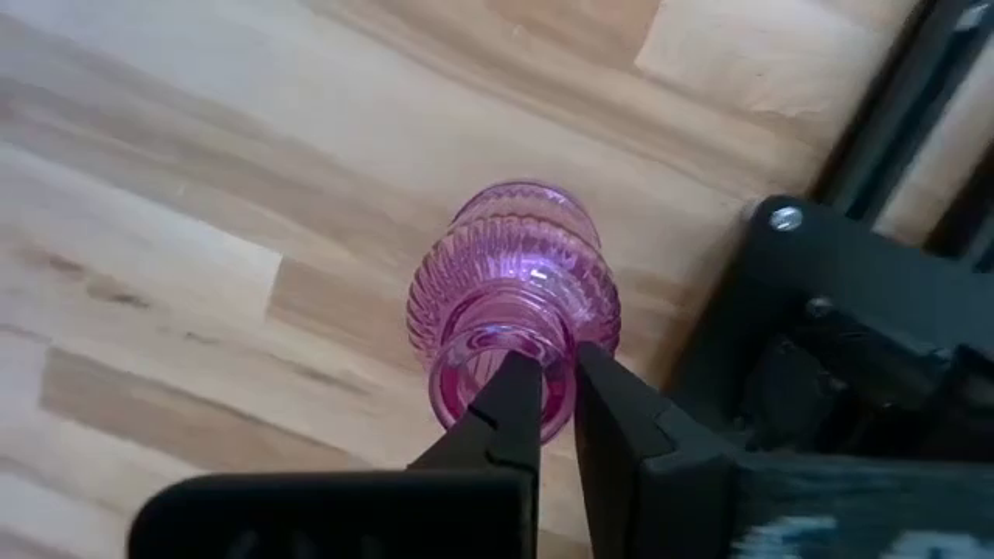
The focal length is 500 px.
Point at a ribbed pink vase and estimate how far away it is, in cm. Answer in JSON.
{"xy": [513, 288], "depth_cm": 11.3}
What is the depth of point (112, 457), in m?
0.268
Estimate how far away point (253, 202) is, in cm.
22.4
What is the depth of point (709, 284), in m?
0.220
